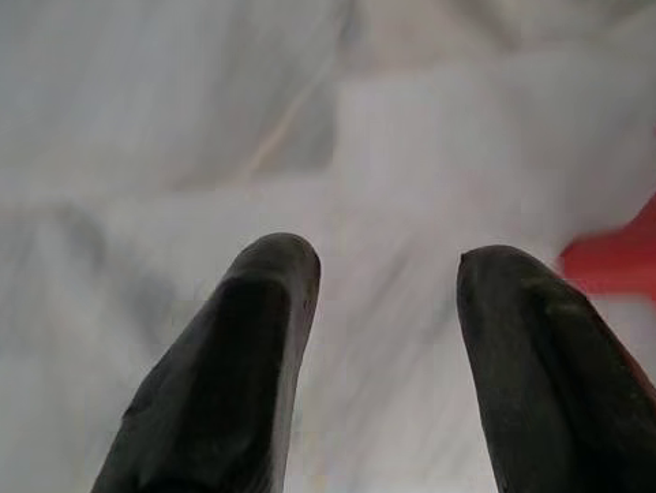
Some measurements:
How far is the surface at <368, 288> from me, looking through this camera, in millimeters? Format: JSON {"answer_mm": 692}
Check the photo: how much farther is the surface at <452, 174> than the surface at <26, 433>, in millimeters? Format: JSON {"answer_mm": 150}
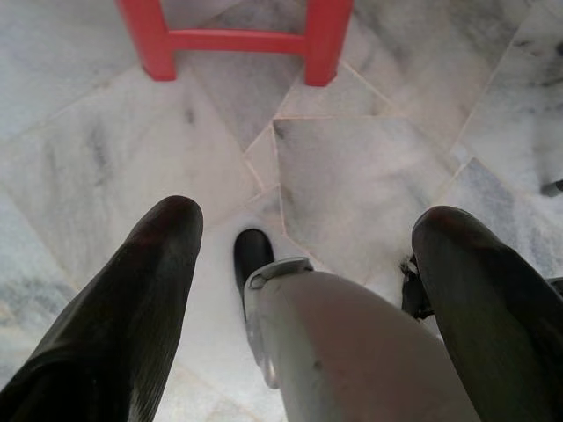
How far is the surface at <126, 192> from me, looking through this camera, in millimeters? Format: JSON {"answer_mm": 623}
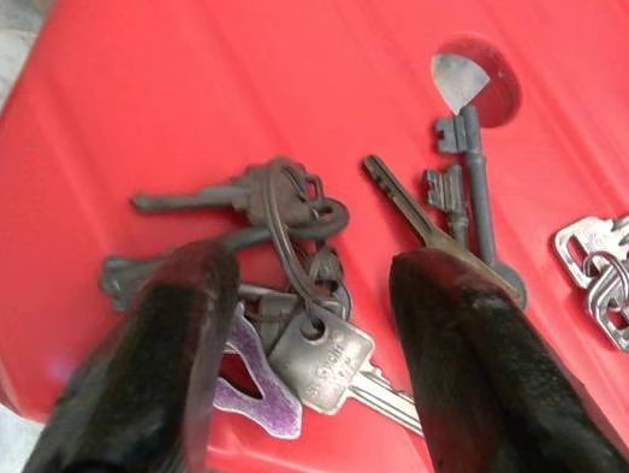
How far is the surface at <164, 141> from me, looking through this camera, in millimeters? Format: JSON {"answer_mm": 124}
